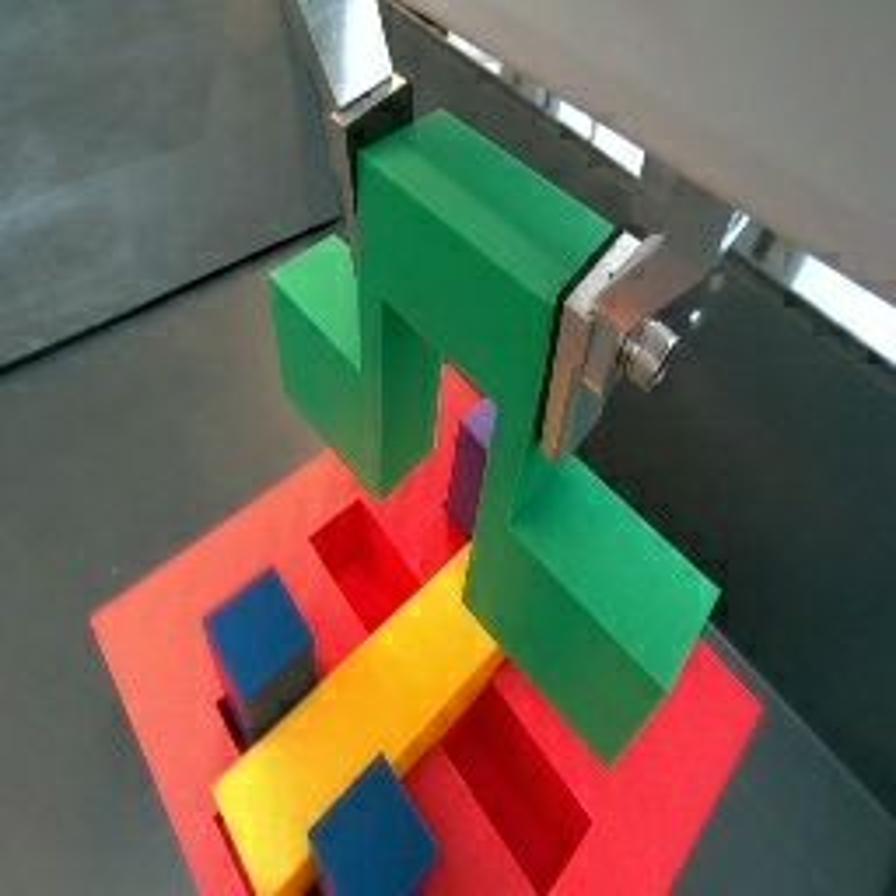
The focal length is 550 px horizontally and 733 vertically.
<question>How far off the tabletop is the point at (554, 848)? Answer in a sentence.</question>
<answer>It's 0.7 inches up.</answer>
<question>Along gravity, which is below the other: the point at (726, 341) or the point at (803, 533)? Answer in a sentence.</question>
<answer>It's the point at (803, 533).</answer>
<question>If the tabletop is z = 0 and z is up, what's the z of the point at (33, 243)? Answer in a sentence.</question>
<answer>It's 1.7 inches up.</answer>
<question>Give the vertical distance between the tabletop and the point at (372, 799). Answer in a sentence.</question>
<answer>Its height is 4.3 inches.</answer>
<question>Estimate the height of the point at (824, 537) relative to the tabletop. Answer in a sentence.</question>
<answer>It's 3.0 inches up.</answer>
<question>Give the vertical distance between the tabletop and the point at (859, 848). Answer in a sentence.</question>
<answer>It's 0.0 inches up.</answer>
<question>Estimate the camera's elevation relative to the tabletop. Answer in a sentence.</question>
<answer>It's 11.7 inches up.</answer>
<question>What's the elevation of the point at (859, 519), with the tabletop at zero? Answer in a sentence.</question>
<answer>It's 3.7 inches up.</answer>
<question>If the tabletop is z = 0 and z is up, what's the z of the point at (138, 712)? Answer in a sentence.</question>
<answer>It's 2.1 inches up.</answer>
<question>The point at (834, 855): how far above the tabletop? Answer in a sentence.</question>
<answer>It's 0.0 inches up.</answer>
